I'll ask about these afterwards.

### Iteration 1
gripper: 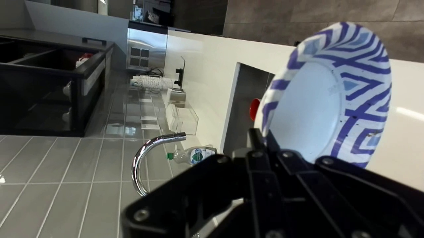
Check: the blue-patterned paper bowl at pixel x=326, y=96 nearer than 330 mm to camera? yes
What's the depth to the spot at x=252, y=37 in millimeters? 2608 mm
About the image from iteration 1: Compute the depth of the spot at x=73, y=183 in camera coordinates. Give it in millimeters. 893 mm
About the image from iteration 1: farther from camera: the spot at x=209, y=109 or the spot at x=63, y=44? the spot at x=63, y=44

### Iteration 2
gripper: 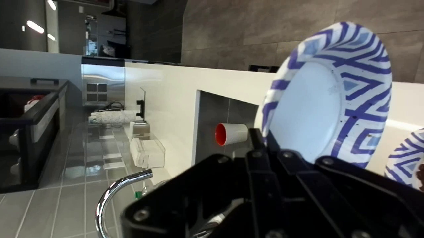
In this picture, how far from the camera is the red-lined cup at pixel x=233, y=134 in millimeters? 946 mm
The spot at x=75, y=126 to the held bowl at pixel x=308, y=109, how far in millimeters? 2252 mm
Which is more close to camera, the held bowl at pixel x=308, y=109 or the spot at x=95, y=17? the held bowl at pixel x=308, y=109

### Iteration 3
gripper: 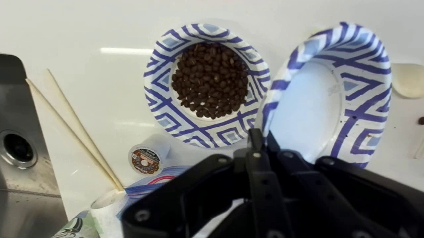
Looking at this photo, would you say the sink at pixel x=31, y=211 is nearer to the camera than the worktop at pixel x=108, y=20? no

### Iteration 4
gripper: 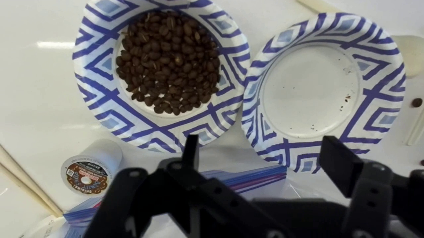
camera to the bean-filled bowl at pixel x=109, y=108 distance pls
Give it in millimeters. 223 mm
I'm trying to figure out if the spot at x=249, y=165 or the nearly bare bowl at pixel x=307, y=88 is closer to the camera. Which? the nearly bare bowl at pixel x=307, y=88
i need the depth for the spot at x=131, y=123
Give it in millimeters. 234 mm
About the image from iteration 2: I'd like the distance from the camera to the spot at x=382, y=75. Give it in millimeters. 179 mm
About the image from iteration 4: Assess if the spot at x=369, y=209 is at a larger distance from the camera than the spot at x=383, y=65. no

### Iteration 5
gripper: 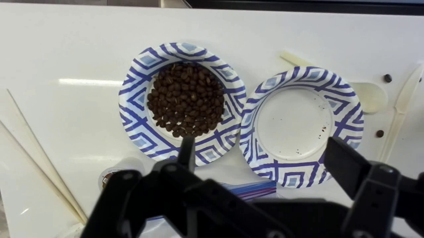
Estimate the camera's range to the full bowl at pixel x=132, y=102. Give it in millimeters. 289 mm
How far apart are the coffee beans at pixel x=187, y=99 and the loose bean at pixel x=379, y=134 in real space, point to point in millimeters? 257 mm
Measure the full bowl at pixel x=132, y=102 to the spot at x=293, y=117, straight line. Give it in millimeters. 205 mm
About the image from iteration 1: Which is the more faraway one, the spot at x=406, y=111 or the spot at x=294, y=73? the spot at x=406, y=111
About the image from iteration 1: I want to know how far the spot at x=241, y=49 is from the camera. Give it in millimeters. 971 mm
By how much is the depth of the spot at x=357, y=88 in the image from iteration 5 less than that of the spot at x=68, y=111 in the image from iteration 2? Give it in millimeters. 2217 mm
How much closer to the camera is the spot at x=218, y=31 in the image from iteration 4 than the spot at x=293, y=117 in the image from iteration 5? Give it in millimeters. 116 mm
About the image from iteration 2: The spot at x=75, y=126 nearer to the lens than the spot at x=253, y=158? no
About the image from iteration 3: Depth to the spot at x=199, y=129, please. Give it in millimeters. 320 mm
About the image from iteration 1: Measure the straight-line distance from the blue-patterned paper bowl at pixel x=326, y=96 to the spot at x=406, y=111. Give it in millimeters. 268 mm
